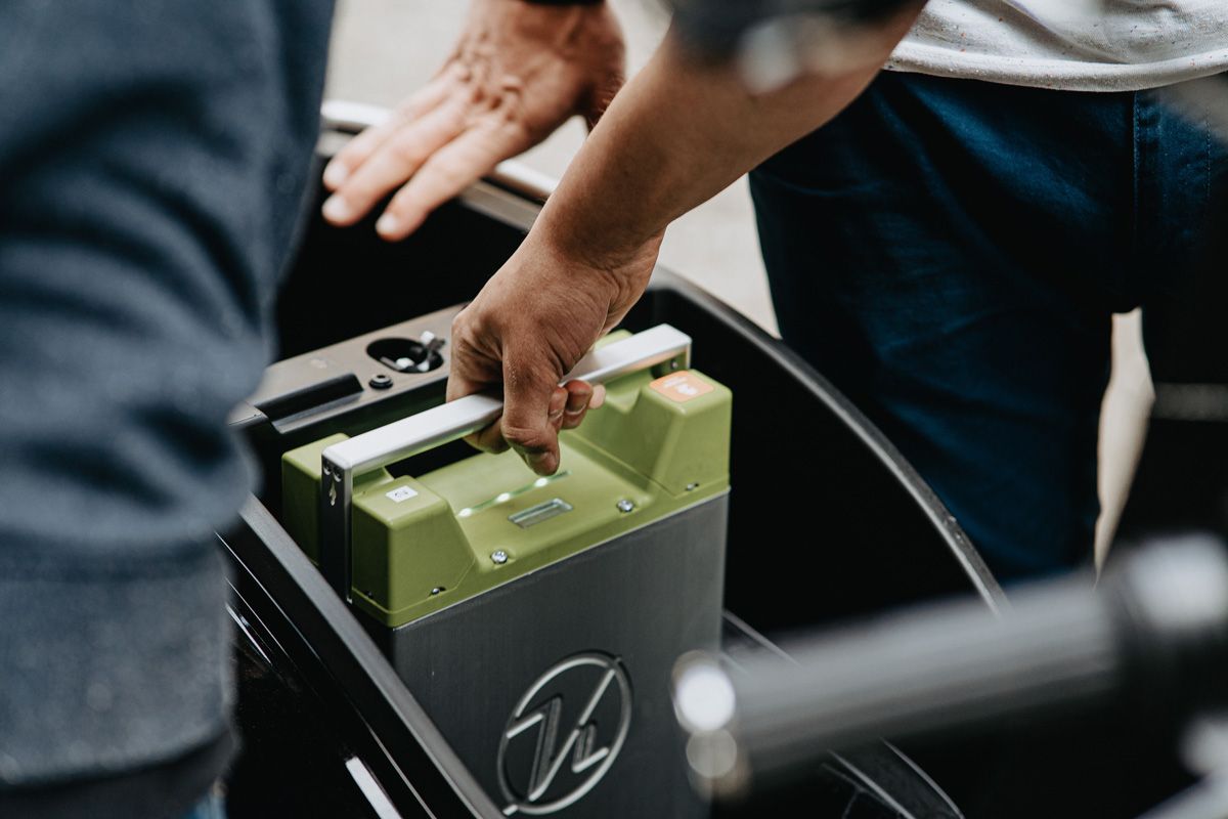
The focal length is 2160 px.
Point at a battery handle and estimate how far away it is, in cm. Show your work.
Pixel: (455, 427)
Opposite edges: (319, 509), (673, 328)
Span in pixels = √((673 - 319)² + (509 - 328)²) = 398 px
Physical span ≈ 19.7 cm
Distance = focal length × physical span / span in pixels = 2160 × 19.7 / 398 = 106.9 cm
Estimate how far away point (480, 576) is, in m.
1.068
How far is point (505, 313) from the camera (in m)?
1.043
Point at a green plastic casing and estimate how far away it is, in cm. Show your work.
Pixel: (506, 491)
Opposite edges: (311, 558), (727, 436)
Span in pixels = √((727 - 311)² + (558 - 436)²) = 434 px
Physical span ≈ 22.3 cm
Distance = focal length × physical span / span in pixels = 2160 × 22.3 / 434 = 111.0 cm
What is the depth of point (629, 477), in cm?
115.1
